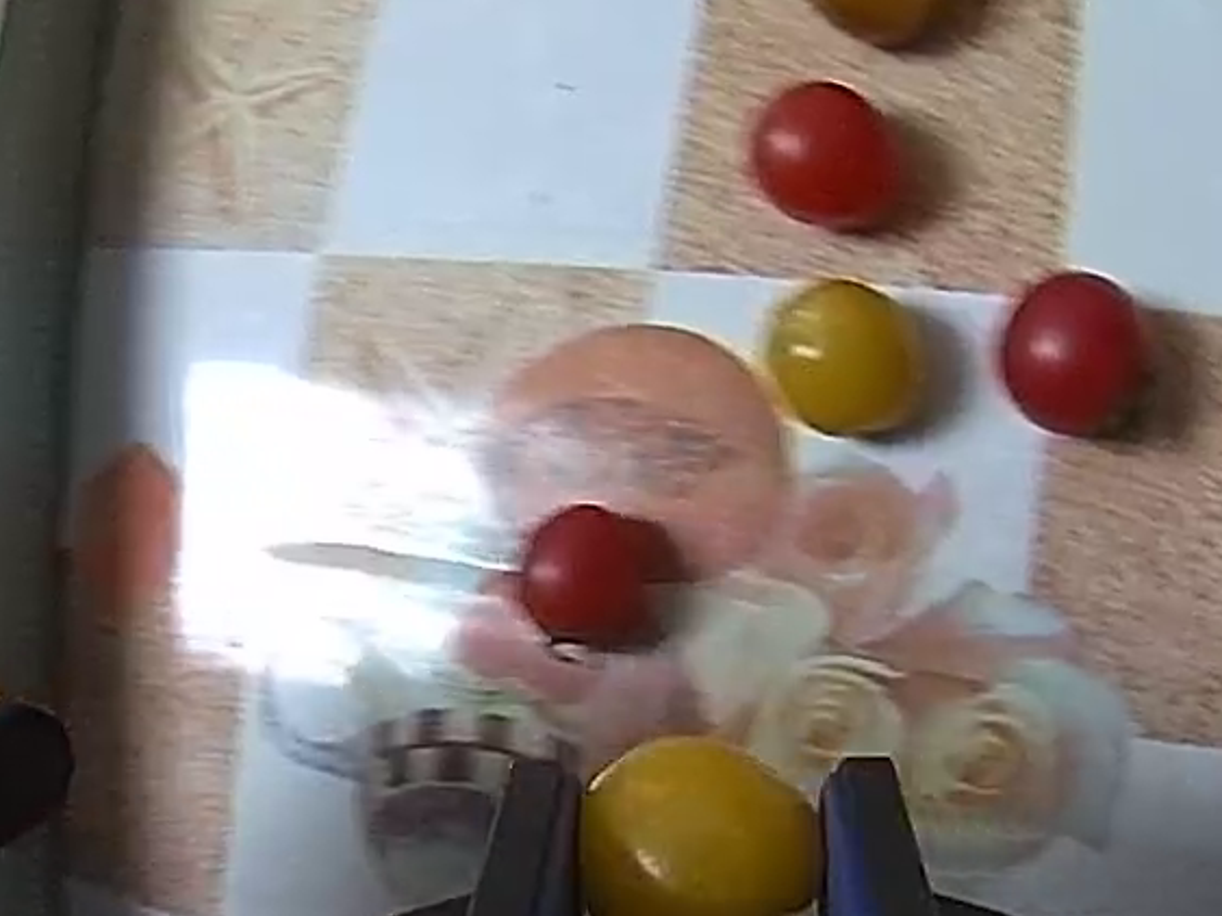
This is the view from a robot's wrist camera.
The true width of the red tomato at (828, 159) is 0.022 m.
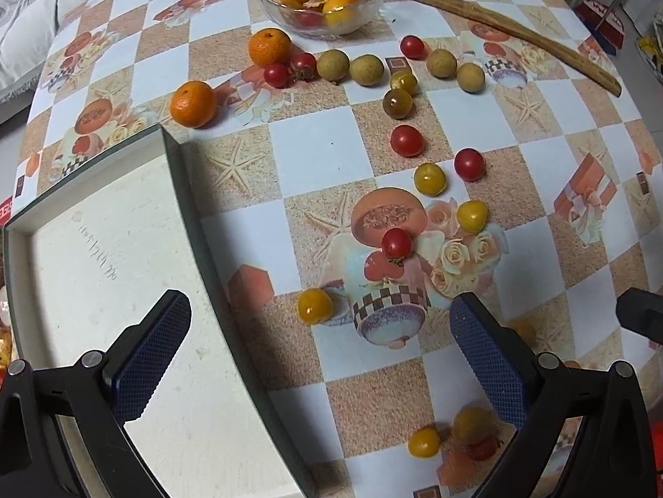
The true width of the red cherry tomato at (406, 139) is 0.025 m.
